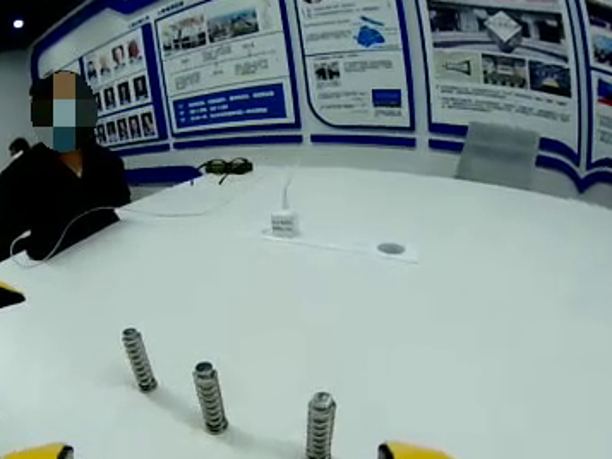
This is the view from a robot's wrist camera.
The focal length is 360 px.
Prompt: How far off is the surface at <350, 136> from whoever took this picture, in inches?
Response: ~89.3 in

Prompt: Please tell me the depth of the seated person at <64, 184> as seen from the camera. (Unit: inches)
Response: ~24.6 in

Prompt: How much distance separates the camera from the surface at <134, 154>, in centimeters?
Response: ~314.3 cm

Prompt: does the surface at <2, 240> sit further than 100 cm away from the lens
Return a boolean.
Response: false

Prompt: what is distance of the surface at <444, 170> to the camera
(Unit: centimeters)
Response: ~208.0 cm

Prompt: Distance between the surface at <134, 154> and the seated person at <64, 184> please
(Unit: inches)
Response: ~111.4 in

